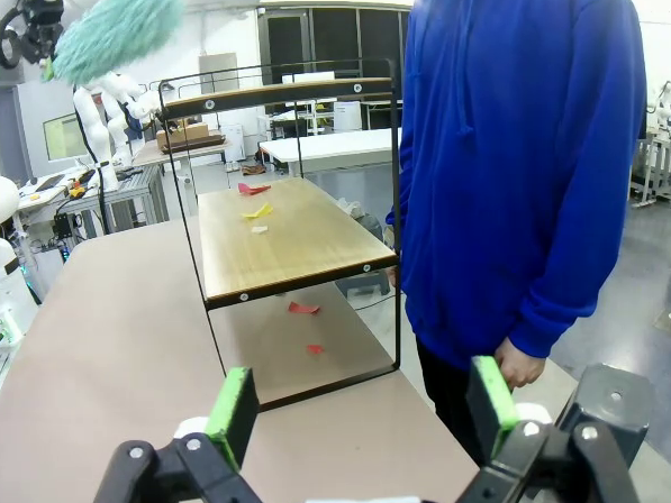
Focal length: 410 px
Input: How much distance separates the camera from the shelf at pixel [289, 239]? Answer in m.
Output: 0.486 metres
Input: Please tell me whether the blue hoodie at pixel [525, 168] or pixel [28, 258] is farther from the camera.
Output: pixel [28, 258]
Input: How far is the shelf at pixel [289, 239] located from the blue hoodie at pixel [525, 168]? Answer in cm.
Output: 28.9 centimetres
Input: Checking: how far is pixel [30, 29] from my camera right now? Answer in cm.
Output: 48.3 centimetres
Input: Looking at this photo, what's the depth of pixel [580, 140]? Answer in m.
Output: 0.363 metres
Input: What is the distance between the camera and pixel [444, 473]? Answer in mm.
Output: 347 millimetres
